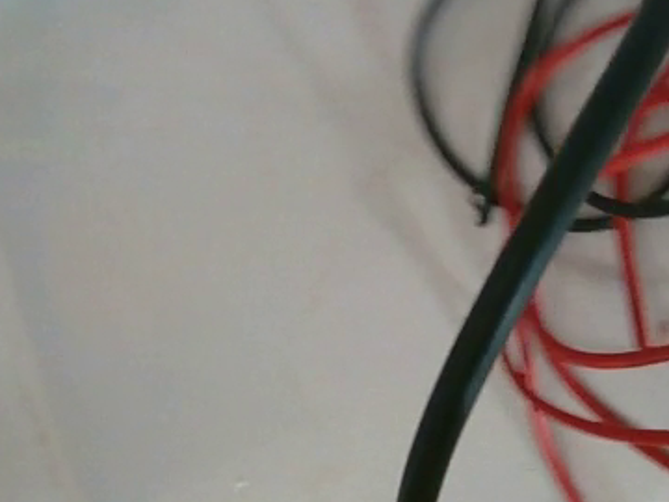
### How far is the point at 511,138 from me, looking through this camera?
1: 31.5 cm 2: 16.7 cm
2

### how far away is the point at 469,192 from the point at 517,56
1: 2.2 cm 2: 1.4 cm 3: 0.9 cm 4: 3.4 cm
4

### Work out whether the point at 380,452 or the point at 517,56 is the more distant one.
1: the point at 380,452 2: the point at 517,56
1

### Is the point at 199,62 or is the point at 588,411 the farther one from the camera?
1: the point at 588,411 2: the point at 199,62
2

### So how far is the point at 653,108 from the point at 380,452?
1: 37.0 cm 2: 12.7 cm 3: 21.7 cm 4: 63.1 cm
2

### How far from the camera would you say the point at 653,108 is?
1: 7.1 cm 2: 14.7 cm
2

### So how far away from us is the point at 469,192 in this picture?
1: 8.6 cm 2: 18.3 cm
2

